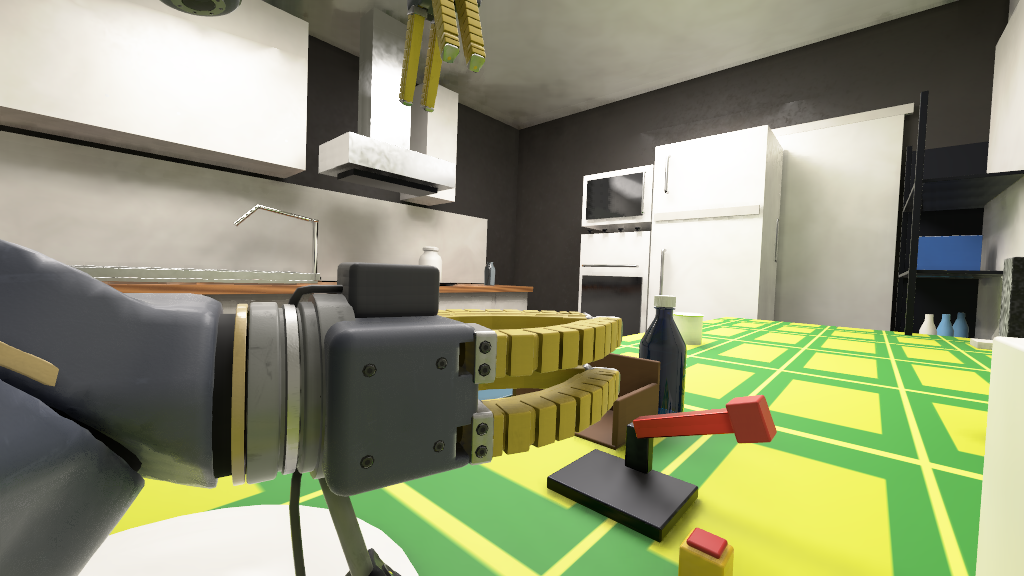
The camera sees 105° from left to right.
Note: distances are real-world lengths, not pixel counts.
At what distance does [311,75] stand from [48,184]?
65.97 inches

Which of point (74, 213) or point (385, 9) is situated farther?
point (385, 9)

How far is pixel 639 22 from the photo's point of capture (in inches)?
105.38

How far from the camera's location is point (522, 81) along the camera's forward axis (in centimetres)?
354.6

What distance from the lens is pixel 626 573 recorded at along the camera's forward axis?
0.887 ft

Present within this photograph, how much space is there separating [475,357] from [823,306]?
3403mm

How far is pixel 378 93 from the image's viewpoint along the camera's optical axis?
8.554 ft

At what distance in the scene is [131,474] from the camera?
11.1cm

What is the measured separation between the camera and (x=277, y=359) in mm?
124

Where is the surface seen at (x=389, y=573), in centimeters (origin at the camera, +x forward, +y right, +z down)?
(16.3, -5.1, 11.8)

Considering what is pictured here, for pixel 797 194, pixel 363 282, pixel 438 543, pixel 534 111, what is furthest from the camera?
pixel 534 111

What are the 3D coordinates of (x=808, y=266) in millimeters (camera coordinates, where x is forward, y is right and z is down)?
(2807, 2108, -153)

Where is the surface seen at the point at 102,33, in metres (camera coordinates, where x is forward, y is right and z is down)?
(1.908, -1.980, -1.231)

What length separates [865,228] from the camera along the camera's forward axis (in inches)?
102.52

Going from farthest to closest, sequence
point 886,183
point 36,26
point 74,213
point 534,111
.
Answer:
point 534,111
point 886,183
point 74,213
point 36,26

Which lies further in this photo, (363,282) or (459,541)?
(459,541)

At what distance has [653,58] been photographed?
3.103 meters

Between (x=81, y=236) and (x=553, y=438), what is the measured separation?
120.07 inches

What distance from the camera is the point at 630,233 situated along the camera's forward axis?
3095mm

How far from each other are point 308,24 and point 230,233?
4.801 feet

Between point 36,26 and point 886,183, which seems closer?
point 36,26

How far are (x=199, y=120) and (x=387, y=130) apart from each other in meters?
1.022

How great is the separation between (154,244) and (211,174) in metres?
0.538
